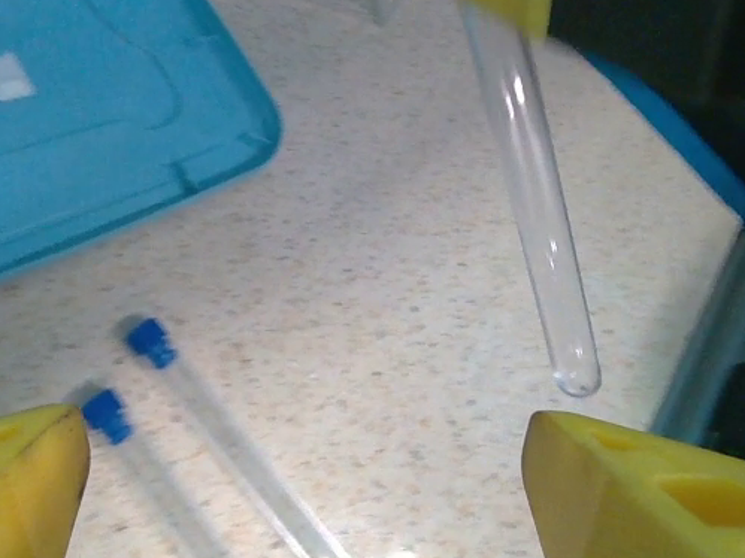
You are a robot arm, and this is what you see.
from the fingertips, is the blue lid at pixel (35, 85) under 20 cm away No
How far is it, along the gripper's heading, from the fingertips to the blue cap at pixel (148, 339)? 13.2 cm
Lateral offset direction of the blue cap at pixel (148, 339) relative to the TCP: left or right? Left
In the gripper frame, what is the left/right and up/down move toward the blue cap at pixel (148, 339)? Left by 6.7 cm and down by 8.3 cm
